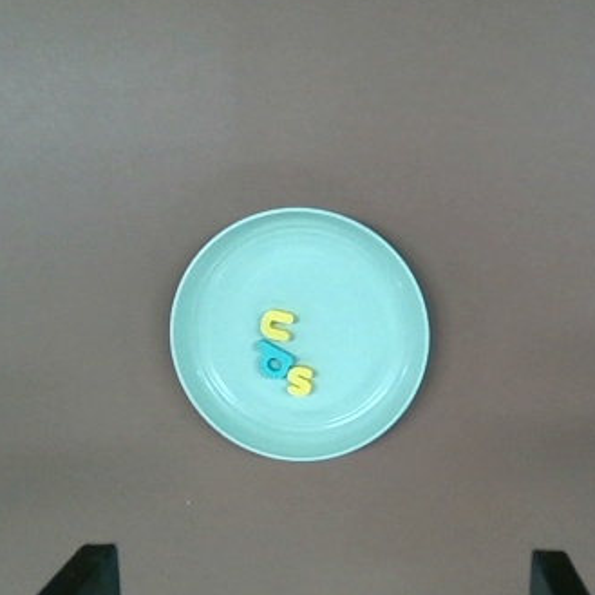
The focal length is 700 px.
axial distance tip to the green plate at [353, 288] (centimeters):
39.0
